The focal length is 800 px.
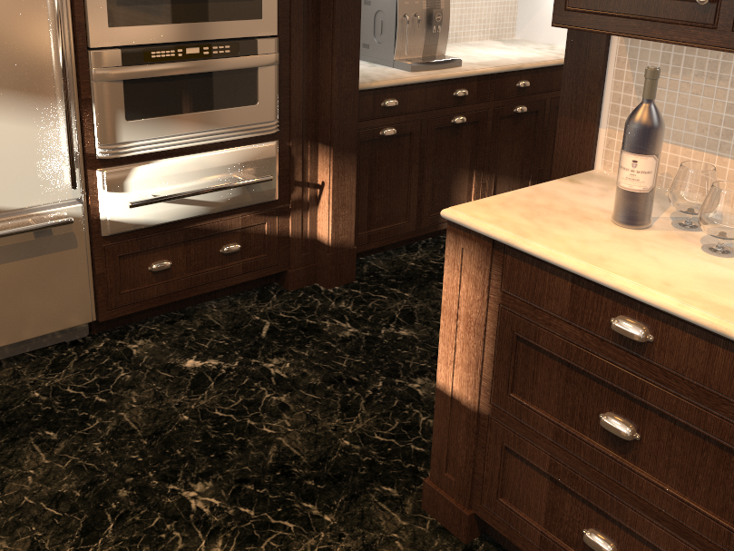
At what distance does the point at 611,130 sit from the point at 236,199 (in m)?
1.58

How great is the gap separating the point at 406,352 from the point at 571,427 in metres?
1.32

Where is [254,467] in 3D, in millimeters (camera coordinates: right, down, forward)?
(-340, 576, 2498)

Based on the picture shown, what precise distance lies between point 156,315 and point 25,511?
116 cm

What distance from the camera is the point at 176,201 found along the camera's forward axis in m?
3.08

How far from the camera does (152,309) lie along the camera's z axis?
3.33 m

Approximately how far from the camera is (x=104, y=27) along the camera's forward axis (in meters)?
2.68

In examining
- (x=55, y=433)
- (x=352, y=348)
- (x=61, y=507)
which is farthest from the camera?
(x=352, y=348)

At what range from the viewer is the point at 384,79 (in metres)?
3.52

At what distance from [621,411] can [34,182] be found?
6.70 ft

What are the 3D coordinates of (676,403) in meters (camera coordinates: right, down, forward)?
(0.61, 0.25, 1.62)

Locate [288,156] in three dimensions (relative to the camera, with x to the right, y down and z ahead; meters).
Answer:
(-0.33, -0.50, 3.37)

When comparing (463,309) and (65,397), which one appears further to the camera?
(65,397)

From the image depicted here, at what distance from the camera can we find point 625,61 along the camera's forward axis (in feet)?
7.14

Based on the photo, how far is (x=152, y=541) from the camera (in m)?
2.21

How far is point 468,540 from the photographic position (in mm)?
2245

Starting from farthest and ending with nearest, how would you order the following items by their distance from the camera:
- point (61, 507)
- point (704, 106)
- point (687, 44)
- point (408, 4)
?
point (408, 4), point (61, 507), point (704, 106), point (687, 44)

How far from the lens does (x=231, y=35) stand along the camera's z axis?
2.99 m

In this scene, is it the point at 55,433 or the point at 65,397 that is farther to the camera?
the point at 65,397

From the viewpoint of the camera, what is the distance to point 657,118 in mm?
1787

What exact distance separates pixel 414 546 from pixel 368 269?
1793 millimetres

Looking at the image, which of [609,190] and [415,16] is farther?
[415,16]

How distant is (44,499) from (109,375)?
653 mm
